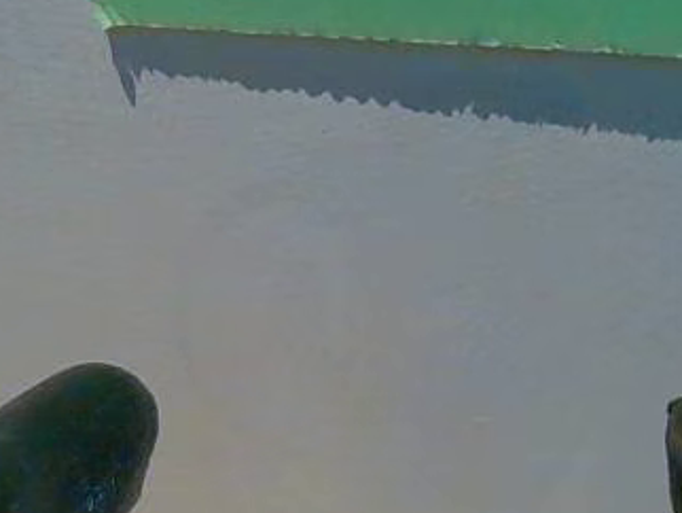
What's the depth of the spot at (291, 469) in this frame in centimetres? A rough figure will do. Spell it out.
thirty-five centimetres
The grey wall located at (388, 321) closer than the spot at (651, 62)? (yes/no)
no
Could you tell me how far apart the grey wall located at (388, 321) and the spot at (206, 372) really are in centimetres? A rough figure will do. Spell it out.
seven centimetres
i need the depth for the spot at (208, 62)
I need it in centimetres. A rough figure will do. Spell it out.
twenty-one centimetres
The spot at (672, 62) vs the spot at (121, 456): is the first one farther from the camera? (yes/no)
yes
